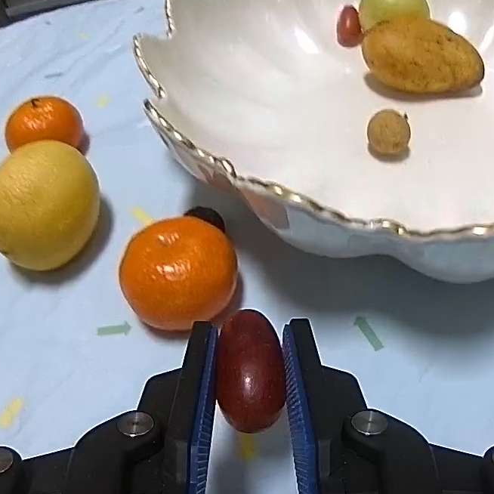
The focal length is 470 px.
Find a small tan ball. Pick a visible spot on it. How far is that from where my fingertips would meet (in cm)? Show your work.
Where the fingertips would meet: pixel (252, 340), depth ≈ 12.9 cm
Small tan ball: pixel (387, 132), depth ≈ 21.7 cm
Forward = object depth - fingertip depth = 21.7 - 12.9 = 8.8 cm
Right of the fingertips ≈ 6.7 cm
Down from the fingertips ≈ -7.5 cm
Total distance = sqrt(forward^2 + right^2 + down^2) = sqrt(8.8^2 + 6.7^2 + (-7.5)^2) = 13.4 cm
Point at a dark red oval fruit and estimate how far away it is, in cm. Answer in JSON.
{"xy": [251, 370], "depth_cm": 10.8}
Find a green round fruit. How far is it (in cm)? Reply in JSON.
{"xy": [393, 4], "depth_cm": 26.9}
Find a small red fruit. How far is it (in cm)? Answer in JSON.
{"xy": [348, 26], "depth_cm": 30.3}
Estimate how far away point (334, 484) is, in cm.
6.3
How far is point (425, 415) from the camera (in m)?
0.147
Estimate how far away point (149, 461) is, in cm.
6.9
